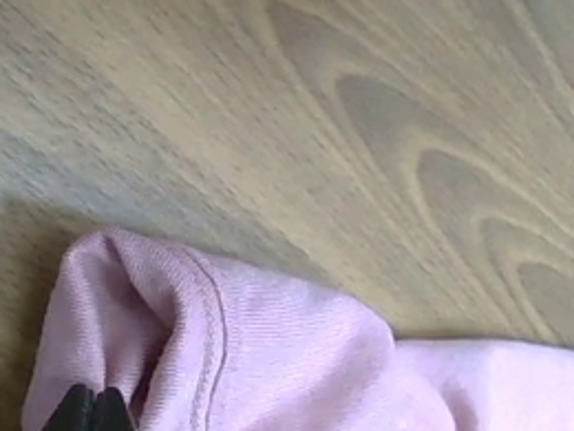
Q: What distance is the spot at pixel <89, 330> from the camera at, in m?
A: 0.164 m
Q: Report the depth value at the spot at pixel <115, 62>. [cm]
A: 17.2 cm
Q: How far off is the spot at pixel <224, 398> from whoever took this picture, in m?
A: 0.189 m
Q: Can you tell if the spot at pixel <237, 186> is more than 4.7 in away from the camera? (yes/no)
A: Yes
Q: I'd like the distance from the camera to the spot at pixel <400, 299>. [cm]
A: 23.6 cm
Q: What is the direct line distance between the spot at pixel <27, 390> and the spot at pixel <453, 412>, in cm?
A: 13.3 cm
